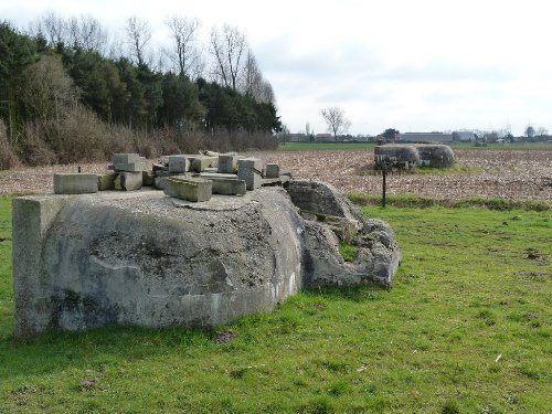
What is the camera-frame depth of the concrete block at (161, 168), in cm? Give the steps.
Edge pixels: (152, 167), (168, 167)
Physical size parallel to the image plane ≈ 28.7 cm
Apparent size = 168 - 152 = 16 px
Focal length ≈ 610 px
Depth = focal length × physical size / apparent size = 610 × 28.7 / 16 = 1094.2 cm
